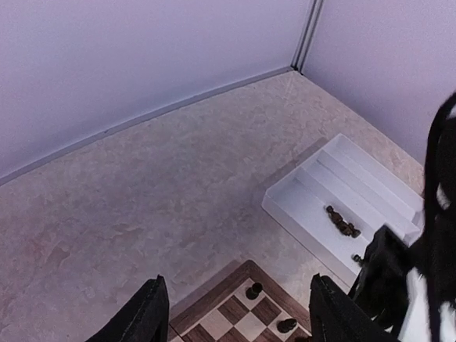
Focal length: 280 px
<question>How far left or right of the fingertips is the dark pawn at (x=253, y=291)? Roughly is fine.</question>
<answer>23 mm right</answer>
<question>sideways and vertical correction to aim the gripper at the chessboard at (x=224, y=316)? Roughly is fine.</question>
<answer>14 mm left; 227 mm down</answer>
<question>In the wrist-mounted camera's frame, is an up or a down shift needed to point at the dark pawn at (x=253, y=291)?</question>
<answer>down</answer>
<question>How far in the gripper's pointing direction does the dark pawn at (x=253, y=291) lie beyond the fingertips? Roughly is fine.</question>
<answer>roughly 148 mm</answer>
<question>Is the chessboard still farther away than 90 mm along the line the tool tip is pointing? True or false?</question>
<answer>true</answer>
